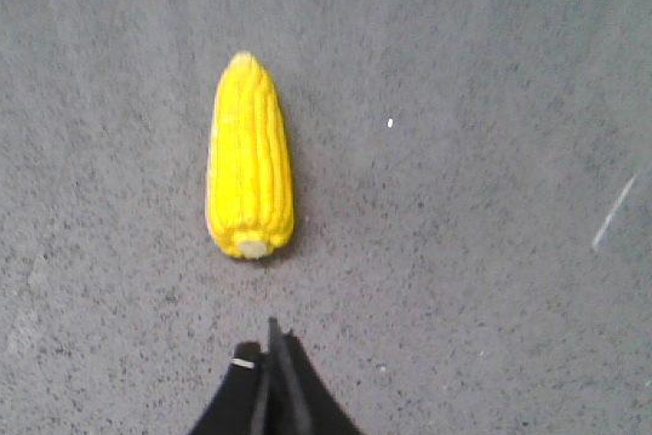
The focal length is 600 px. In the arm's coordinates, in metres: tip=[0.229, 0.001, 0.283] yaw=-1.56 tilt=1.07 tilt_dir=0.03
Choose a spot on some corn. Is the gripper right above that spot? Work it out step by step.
Corn: pixel (249, 199)
Where the gripper would land: below the picture
Offset right in the picture ≈ -0.015 m
Offset up in the picture ≈ 0.174 m
Picture right, in the arm's axes = (cos(yaw), sin(yaw)) = (cos(-1.56), sin(-1.56)) = (0.011, -1.000)
Picture up, in the arm's axes = (-sin(yaw), cos(yaw)) = (1.000, 0.011)
Move = offset right × picture right + offset up × picture up = -0.015 × (0.011, -1.000) + 0.174 × (1.000, 0.011) = (0.174, 0.017) m
Goal = tip + move = (0.229, 0.001) + (0.174, 0.017) = (0.403, 0.018) m
Length of the move = √(0.174² + 0.017²) = 0.175 m
Lined up (within 0.02 m)? 0.175 ≥ 0.02, so no
